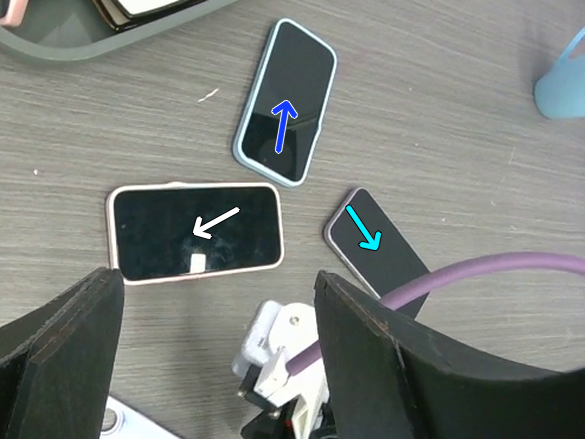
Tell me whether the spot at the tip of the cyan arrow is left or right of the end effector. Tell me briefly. Should be right.
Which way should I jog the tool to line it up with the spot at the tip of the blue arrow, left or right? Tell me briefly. Right, judging by the image.
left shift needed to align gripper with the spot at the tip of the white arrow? Yes
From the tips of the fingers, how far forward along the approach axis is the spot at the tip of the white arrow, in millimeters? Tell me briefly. Looks like 152 mm.
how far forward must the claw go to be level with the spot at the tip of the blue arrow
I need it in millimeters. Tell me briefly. Around 275 mm to go.
